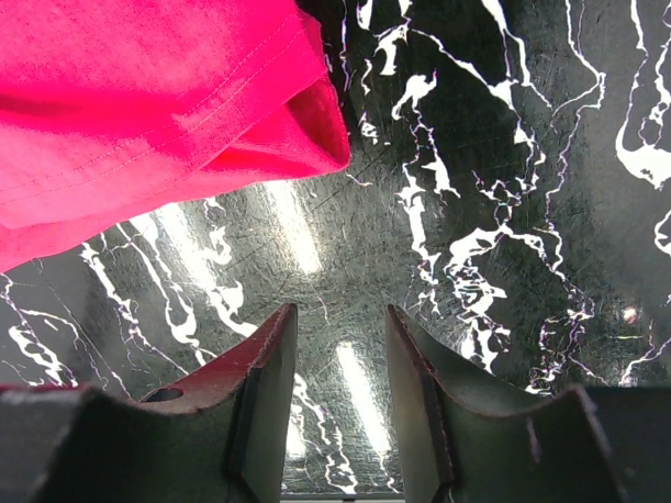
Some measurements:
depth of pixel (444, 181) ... 8 inches.
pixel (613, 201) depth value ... 7 inches.
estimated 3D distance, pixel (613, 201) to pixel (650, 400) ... 7 inches.
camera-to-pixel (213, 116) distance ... 7 inches.
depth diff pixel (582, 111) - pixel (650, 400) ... 5 inches.
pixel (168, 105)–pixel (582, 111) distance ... 7 inches.
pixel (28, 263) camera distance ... 11 inches.
